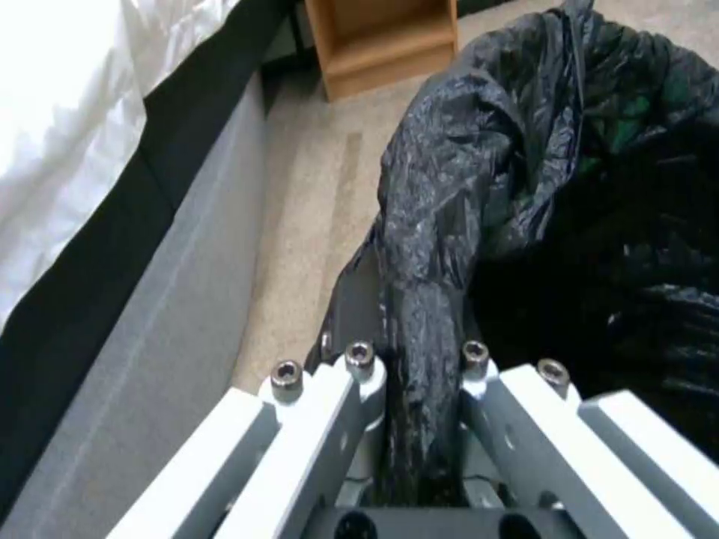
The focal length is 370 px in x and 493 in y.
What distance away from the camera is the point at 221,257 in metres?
0.56

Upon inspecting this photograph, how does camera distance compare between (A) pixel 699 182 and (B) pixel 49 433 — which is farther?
(B) pixel 49 433

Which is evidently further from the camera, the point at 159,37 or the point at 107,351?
the point at 159,37

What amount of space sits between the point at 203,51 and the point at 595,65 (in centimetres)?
62.3

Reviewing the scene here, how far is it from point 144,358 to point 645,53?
0.45 meters

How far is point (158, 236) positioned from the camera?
18.79 inches

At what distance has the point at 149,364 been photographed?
400mm

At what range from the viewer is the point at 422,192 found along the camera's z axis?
0.11 m

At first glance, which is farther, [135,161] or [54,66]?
[135,161]

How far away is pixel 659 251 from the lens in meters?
0.18

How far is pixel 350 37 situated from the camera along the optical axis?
1172 mm

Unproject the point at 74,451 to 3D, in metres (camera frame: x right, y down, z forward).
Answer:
(-0.251, 0.121, 0.320)

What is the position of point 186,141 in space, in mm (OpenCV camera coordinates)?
(-263, -147, 553)

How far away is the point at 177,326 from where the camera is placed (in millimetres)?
448

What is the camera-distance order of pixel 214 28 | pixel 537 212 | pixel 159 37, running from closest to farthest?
1. pixel 537 212
2. pixel 159 37
3. pixel 214 28

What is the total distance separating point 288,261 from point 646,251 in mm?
585

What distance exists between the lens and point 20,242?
26.8 cm

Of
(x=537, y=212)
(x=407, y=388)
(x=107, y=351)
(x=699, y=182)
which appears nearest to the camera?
(x=407, y=388)

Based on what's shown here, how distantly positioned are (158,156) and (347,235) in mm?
332

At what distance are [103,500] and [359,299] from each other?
1.200 ft

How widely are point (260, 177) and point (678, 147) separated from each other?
0.78 meters

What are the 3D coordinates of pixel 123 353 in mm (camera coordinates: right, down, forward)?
(-246, 66, 380)

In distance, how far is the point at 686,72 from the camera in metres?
0.15
